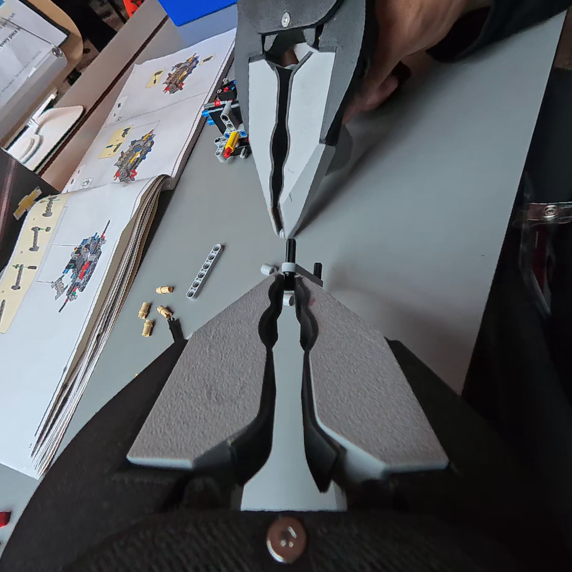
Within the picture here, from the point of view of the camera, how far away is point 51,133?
55.8cm

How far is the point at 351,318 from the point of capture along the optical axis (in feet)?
0.341

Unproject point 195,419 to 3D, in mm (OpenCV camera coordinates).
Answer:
(-20, 30, 71)

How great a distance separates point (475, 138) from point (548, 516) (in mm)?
218

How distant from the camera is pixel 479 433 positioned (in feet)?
0.221

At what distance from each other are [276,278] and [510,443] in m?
0.198

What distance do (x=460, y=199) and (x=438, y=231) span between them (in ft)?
0.080

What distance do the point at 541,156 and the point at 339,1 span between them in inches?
9.27

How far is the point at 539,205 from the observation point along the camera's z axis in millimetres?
196

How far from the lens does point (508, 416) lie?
210 mm

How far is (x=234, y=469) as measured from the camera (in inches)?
2.65

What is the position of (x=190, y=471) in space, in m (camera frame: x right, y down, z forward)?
(-0.018, 0.036, 0.061)

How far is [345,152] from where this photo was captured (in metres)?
0.228

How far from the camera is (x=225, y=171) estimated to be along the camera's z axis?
12.05 inches

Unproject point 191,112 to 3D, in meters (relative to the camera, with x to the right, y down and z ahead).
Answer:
(-0.103, -0.187, 0.377)

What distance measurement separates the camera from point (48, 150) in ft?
1.720

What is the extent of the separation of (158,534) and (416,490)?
44 millimetres
